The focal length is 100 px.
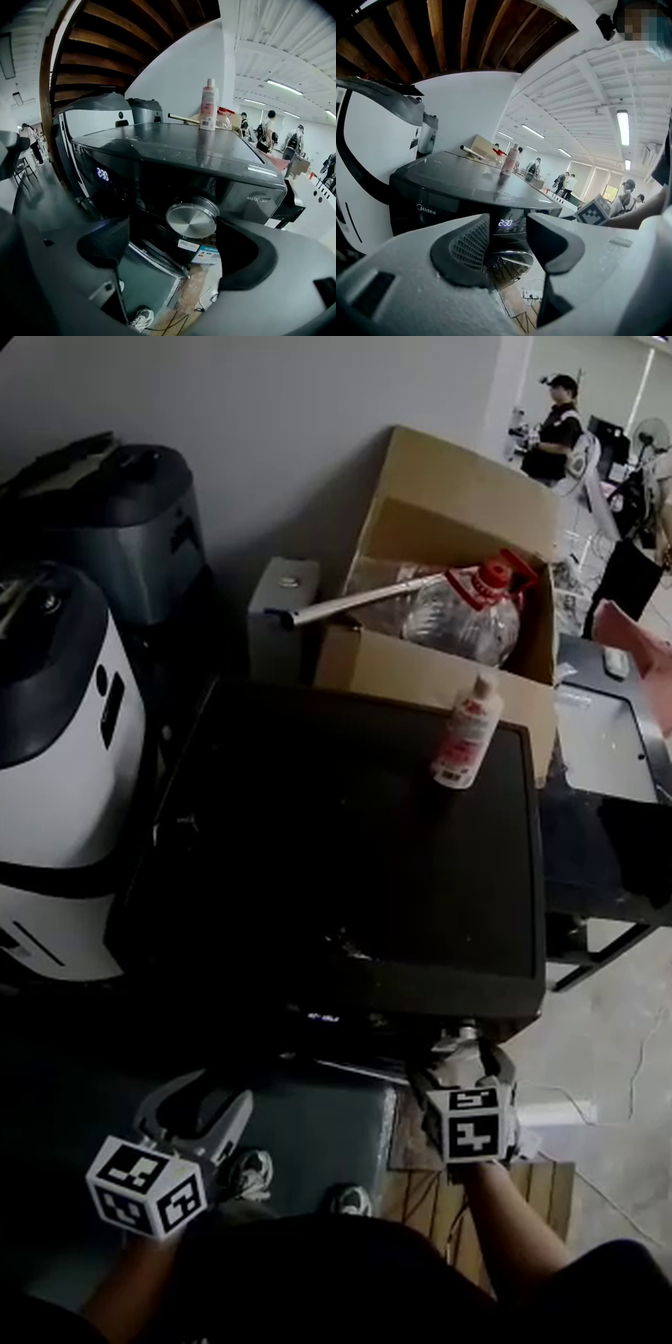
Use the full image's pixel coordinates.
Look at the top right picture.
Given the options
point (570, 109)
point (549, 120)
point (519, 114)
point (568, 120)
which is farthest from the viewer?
point (519, 114)

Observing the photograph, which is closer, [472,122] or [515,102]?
[472,122]

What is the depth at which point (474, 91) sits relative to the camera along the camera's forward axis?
1.299m

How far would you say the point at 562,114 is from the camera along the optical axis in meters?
2.307

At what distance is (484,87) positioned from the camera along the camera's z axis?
1337mm

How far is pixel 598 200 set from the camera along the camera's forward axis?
0.591ft

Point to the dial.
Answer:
[512, 259]

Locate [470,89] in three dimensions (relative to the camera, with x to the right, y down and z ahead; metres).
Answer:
(-0.539, -1.221, 1.258)

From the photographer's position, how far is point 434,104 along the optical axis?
1130mm

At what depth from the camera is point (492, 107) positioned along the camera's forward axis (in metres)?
1.521

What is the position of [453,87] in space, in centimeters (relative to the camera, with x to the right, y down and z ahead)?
(-76.6, -119.2, 115.4)

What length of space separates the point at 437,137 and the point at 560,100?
264.3 centimetres

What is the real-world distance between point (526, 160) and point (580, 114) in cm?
406.2

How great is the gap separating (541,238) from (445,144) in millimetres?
1681

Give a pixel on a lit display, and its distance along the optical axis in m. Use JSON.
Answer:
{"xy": [505, 223], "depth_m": 0.260}

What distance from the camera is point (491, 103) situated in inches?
58.53

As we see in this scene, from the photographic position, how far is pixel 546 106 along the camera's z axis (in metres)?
2.312

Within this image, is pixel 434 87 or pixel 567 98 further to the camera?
pixel 567 98

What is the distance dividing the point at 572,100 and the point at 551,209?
249.7cm
